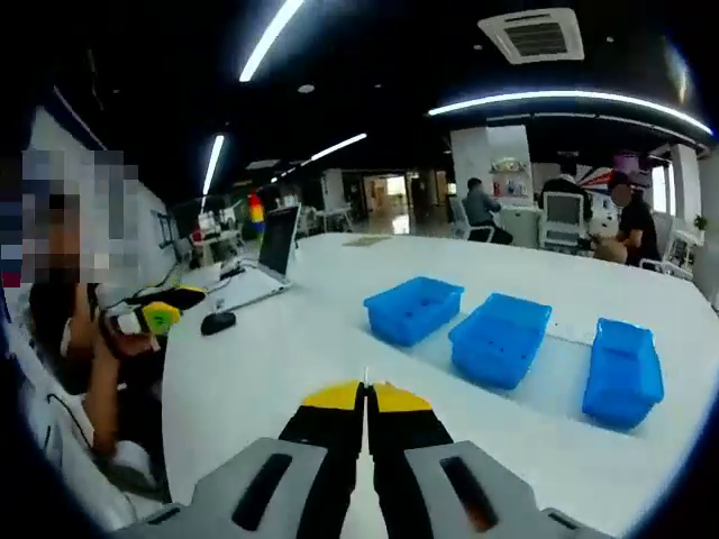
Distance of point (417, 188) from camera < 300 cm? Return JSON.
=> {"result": false}
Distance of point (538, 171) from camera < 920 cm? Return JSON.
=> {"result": true}
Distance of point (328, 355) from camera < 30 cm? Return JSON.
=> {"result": false}
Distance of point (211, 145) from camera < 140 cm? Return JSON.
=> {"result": false}
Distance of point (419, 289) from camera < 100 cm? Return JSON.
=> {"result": true}
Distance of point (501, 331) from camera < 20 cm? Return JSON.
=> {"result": false}
